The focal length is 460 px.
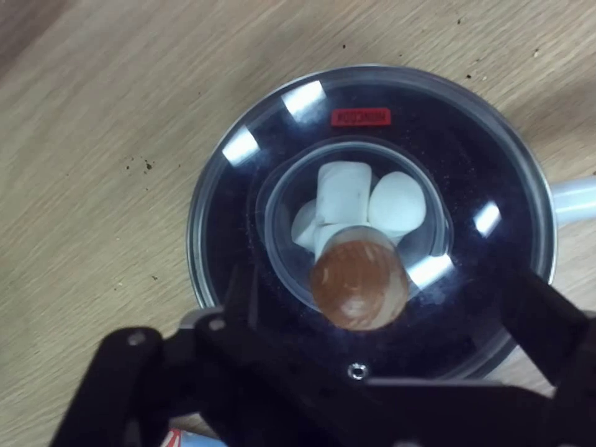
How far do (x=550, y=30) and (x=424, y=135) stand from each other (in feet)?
0.414

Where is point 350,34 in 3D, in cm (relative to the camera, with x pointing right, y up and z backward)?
(3.2, 11.4, -27.5)

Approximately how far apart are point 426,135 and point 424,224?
0.040 m

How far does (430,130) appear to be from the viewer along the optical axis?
20.4 cm

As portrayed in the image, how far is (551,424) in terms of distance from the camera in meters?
0.074

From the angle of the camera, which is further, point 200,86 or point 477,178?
point 200,86

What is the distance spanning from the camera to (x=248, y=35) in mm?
283

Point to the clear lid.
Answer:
[478,156]

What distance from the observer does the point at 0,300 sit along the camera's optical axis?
34.8 cm

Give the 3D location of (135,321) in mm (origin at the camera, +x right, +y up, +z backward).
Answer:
(-120, -72, -334)

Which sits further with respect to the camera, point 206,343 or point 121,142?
point 121,142

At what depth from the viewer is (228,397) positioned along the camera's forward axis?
4.57 inches

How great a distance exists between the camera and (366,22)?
0.893ft

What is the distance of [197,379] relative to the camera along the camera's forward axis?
4.46 inches

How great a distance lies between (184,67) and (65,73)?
8.3cm

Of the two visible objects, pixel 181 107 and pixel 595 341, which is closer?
pixel 595 341

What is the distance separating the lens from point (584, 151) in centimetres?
27.1

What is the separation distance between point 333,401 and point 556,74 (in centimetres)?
26.1
